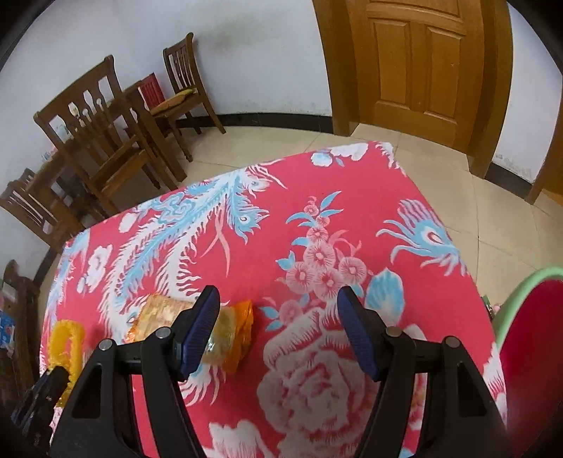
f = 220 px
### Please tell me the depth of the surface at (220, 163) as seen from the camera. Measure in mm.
approximately 1335 mm

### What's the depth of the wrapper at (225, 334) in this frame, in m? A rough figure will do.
approximately 0.11 m

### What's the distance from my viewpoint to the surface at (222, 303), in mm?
approximately 150 mm

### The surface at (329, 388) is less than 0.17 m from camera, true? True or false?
true

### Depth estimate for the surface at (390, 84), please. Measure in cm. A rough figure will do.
approximately 92 cm

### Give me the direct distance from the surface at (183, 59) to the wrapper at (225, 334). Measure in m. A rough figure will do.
approximately 1.82 m

